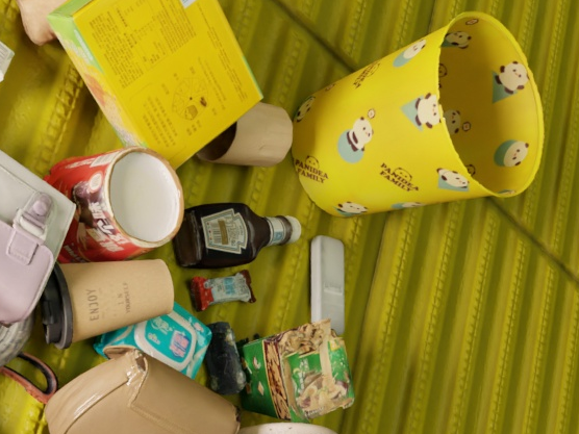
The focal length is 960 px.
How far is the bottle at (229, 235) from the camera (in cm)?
119.5
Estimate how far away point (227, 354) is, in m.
1.140
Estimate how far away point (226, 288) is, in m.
1.166
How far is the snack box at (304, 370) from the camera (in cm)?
117.6
